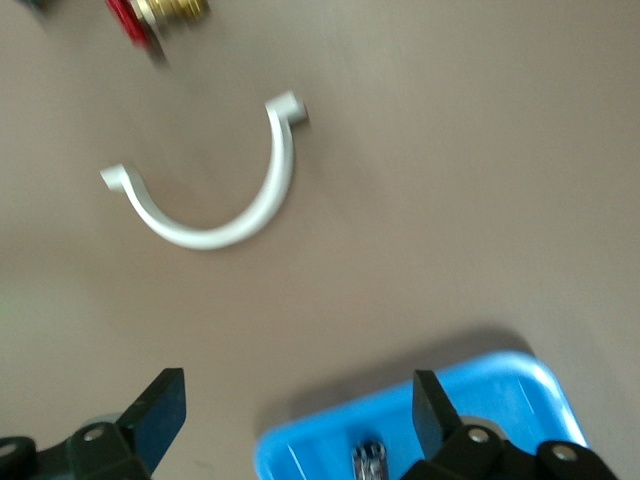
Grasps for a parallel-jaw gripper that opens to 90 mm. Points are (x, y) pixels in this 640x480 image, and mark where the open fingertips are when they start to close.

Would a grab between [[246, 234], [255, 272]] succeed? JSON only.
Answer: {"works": false, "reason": "finger_hits_object"}

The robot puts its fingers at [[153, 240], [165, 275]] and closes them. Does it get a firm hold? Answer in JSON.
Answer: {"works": false, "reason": "misses"}

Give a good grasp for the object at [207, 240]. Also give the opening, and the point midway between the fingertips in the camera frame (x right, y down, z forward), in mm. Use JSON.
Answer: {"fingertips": [[226, 215], [238, 252]], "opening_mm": 35, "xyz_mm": [-82, -9, 351]}

